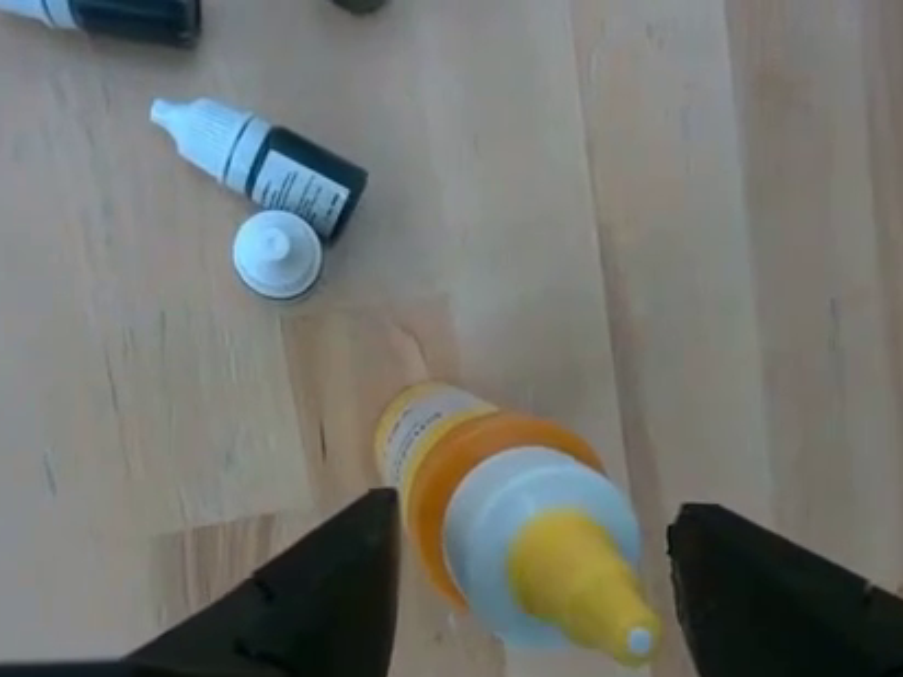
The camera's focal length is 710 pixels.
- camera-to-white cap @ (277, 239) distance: 138 millimetres
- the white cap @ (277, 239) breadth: 17 millimetres
